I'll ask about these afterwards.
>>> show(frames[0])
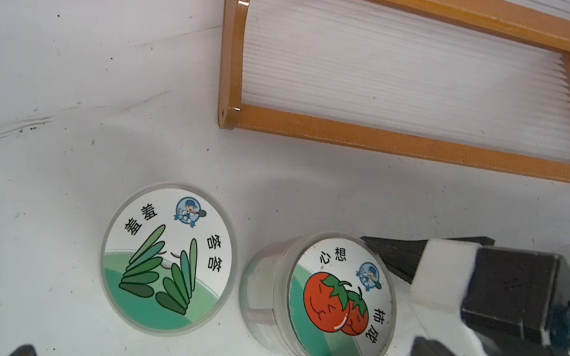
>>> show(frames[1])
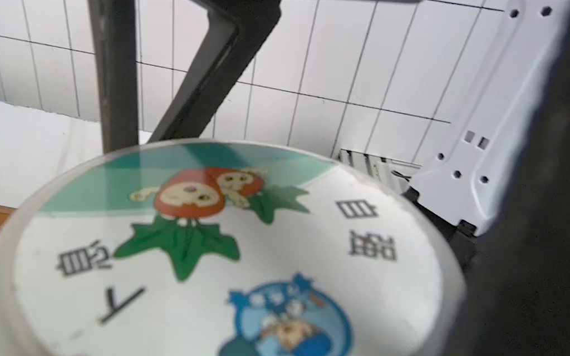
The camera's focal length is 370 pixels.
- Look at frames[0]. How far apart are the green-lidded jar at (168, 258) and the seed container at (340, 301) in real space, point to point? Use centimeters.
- 11.2 cm
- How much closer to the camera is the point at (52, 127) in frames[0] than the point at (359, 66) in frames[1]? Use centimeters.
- 34.6 cm
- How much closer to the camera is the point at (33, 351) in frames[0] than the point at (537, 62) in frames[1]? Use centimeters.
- 20.1 cm
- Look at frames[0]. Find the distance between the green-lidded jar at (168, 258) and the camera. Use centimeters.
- 21.1 cm
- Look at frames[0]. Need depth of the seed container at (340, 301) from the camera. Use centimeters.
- 25.2 cm
